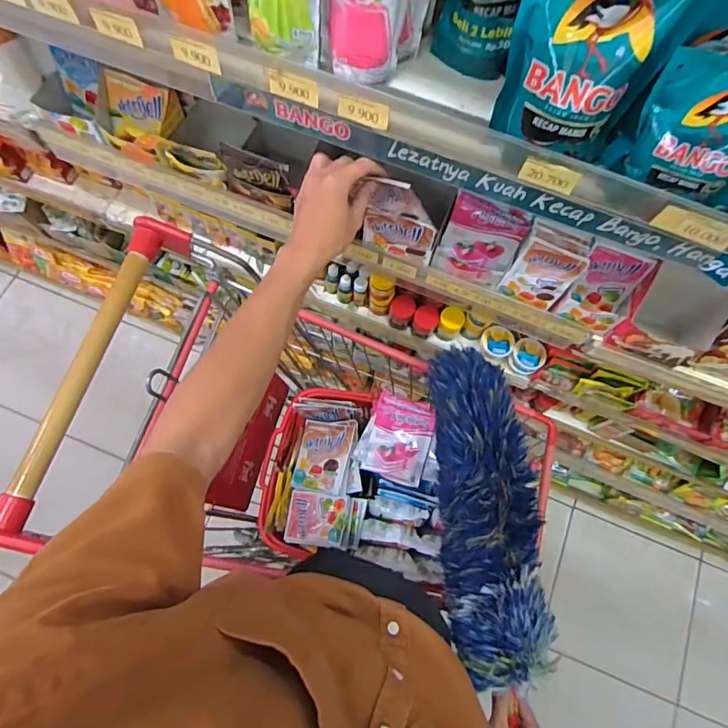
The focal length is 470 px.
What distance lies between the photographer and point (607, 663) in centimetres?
143.3

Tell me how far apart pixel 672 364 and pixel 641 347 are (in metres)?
0.06

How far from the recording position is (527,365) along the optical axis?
2.684ft

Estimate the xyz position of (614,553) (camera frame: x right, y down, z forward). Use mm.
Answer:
(798, 606, 1500)

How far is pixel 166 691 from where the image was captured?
0.23 metres

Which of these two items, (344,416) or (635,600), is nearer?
(344,416)

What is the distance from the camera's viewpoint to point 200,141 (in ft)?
2.44

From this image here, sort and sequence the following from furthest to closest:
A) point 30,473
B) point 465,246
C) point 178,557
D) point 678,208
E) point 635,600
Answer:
point 635,600 > point 465,246 > point 30,473 > point 678,208 > point 178,557

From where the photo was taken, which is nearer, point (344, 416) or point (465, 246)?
point (465, 246)

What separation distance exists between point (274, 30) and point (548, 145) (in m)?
0.28

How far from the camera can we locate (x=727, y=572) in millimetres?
1423

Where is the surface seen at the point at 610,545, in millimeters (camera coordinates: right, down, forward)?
(787, 579, 1502)

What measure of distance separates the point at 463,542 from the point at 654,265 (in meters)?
0.42

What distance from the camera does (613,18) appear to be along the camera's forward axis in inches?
12.96

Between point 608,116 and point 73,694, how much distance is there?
1.675 ft

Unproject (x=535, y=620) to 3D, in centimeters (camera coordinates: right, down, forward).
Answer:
(21.1, 31.5, 57.9)

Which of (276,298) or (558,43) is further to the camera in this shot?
(276,298)

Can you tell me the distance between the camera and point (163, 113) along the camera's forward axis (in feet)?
2.17

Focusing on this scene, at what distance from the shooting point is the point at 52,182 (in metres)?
0.95

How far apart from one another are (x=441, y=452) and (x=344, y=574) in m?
0.20

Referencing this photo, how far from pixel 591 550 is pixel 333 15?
160.8cm

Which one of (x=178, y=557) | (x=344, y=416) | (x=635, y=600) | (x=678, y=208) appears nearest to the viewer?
(x=178, y=557)

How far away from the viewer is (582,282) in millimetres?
637
